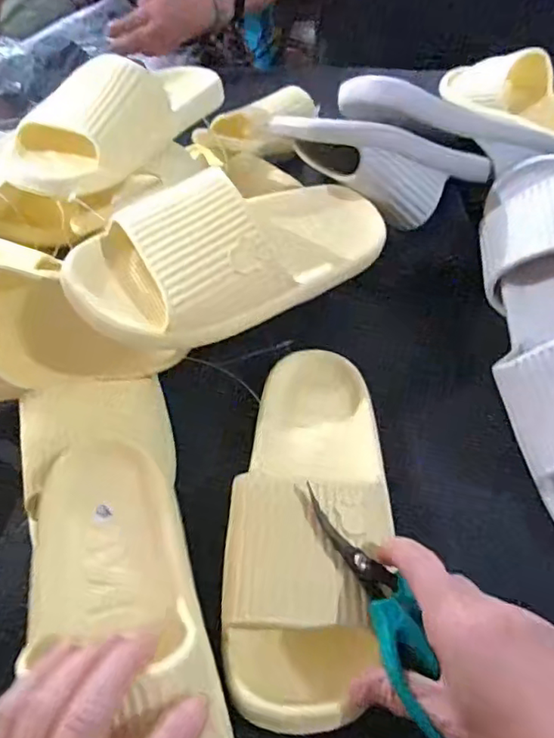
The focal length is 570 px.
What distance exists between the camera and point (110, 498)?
0.356m

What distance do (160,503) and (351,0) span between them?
3.975ft

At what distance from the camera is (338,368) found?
46.0 centimetres

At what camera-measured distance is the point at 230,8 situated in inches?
33.98

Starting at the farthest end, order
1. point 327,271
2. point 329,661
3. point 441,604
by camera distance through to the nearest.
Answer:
point 327,271
point 329,661
point 441,604

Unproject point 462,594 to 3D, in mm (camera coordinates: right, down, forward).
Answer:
(90, 110, 292)

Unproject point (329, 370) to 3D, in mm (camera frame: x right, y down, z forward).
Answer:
(41, 1, 458)

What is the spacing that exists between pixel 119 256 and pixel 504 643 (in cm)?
32.8

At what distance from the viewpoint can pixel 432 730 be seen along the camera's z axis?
289 mm

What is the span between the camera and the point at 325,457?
16.00 inches

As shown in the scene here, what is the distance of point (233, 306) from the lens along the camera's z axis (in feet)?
1.312

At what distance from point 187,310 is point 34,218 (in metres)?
0.229

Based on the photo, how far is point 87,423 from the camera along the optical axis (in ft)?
1.229

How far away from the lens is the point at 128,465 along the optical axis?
1.192 ft

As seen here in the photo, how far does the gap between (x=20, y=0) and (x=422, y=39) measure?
84.1 cm

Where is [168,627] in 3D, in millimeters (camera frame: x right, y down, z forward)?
(-59, 139, 310)

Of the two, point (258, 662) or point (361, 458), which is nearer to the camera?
point (258, 662)

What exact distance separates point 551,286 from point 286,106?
0.343m

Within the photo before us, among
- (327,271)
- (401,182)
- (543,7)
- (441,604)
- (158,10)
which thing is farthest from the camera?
(543,7)

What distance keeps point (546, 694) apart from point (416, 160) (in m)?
0.406

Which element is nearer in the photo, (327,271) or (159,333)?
(159,333)

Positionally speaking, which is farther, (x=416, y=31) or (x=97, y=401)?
(x=416, y=31)

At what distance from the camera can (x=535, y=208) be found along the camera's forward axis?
47.4cm
